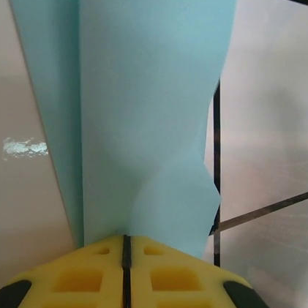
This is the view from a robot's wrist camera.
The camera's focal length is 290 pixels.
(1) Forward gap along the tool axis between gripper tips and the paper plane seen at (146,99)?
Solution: 2.2 centimeters
